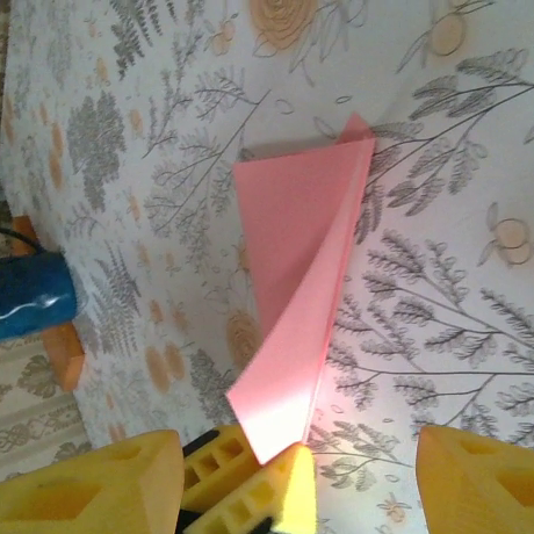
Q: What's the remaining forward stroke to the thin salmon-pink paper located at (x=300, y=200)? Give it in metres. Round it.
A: 0.12m
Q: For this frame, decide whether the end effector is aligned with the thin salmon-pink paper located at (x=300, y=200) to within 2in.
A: Yep
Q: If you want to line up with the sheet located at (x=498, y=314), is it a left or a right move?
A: Right
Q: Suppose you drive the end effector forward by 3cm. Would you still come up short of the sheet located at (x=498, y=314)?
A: Yep
